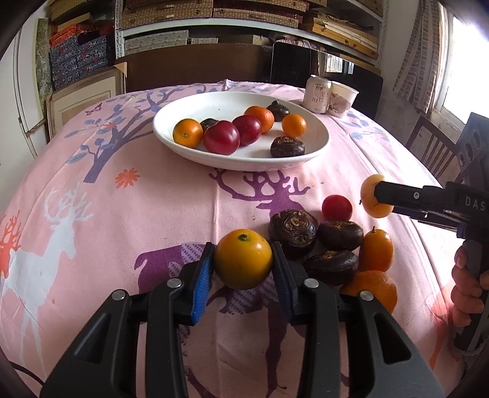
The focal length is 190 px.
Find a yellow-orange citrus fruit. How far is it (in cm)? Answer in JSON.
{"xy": [243, 263], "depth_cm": 9.7}
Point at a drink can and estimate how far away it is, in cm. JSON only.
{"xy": [316, 96], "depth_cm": 37.0}
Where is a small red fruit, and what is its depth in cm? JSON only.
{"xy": [337, 207], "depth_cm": 15.9}
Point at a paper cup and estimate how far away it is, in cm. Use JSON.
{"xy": [342, 98], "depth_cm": 35.7}
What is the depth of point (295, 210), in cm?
15.3
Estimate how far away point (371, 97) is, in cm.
104.3
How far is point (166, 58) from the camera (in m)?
0.785
